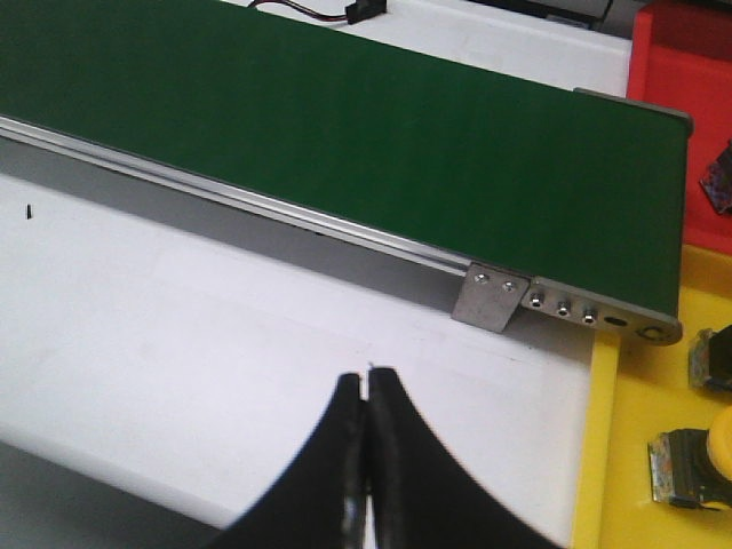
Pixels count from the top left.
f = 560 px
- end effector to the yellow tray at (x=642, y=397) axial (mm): 195
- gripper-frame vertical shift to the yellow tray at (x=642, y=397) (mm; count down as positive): +126
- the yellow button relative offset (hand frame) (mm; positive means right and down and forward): +159, +92, +117
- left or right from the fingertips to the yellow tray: right
